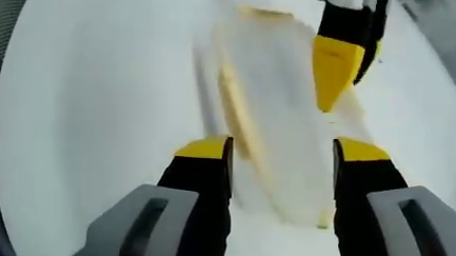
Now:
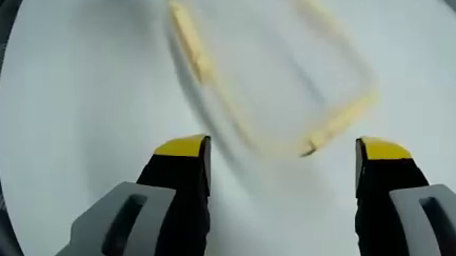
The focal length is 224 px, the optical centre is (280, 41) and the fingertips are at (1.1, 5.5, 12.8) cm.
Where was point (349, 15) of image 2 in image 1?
[365, 81]
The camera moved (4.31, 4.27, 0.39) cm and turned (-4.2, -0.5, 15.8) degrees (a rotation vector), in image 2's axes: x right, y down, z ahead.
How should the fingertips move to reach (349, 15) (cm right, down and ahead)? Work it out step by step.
Same point in image 1: (365, 81)
Lens distortion: too large to triangulate
Estimated depth ≈ 33.9 cm
Right of the camera ≈ 10.8 cm
Down from the camera ≈ -4.1 cm
Offset = (right, down, depth) − fingertips = (10.8, -4.1, 33.9) − (1.1, 5.5, 12.8) = (9.7, -9.6, 21.1) cm
If I closed now, would that point be between the fingertips? no
